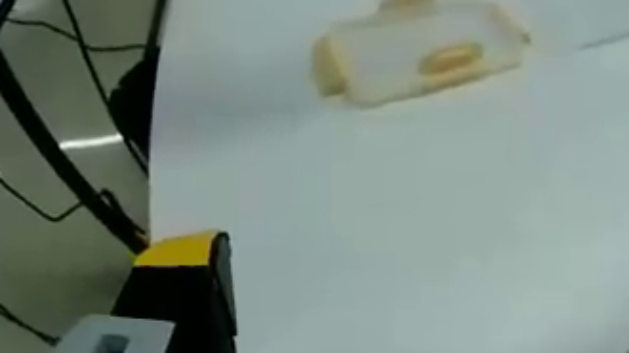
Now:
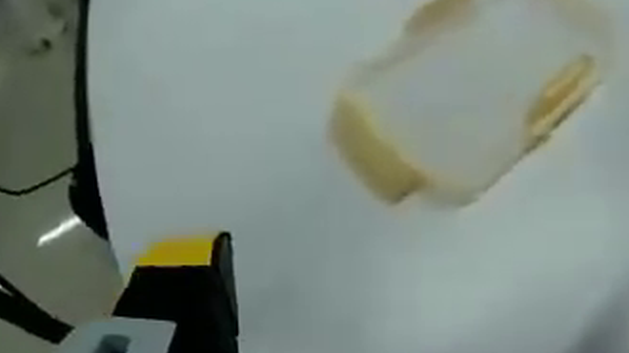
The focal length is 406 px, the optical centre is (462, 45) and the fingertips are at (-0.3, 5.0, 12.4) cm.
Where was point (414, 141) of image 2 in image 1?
[352, 68]
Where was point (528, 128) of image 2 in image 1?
[419, 77]
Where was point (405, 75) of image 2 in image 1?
[369, 33]
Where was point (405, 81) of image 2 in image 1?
[367, 37]
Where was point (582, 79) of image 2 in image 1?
[474, 60]
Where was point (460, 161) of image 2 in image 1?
[373, 86]
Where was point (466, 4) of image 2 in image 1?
[428, 3]
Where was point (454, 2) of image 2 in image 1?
out of view
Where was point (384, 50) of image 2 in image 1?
[363, 17]
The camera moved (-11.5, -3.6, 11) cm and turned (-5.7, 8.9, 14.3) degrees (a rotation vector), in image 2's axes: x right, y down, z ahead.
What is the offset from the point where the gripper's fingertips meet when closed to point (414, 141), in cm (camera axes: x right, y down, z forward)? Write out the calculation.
In image 1: (352, 68)
Lens distortion: small
Without the rotation = (352, 68) rotated by (5.7, -8.9, -14.3) degrees = (287, 64)
Parallax in x = 287 - 414 = -127 px
Pixels from centre = 287 - 462 = -175 px
Depth = (focal length * move right - pixels from centre * move ahead) / parallax = (406 * (-11.5) - (-175) * 11) / (-127) = (-4669 - (-1925)) / (-127) = -2744 / (-127) = 21.6 cm
Right of the camera ~ -2.7 cm
Down from the camera ~ 5.3 cm
Offset = (right, down, depth) - fingertips = (-2.7, 5.3, 21.6) - (-0.3, 5.0, 12.4) = (-2.4, 0.3, 9.2) cm
Between the fingers? no
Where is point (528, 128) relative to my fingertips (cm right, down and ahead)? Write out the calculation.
In image 1: (419, 77)
Lens distortion: small
Without the rotation = (419, 77) rotated by (5.7, -8.9, -14.3) degrees = (359, 55)
Parallax in x = 359 - 528 = -169 px
Pixels from centre = 359 - 462 = -103 px
Depth = (focal length * move right - pixels from centre * move ahead) / parallax = (406 * (-11.5) - (-103) * 11) / (-169) = (-4669 - (-1133)) / (-169) = -3536 / (-169) = 20.9 cm
Right of the camera ~ 3.5 cm
Down from the camera ~ 4.4 cm
Offset = (right, down, depth) - fingertips = (3.5, 4.4, 20.9) - (-0.3, 5.0, 12.4) = (3.8, -0.6, 8.5) cm
Between the fingers? no
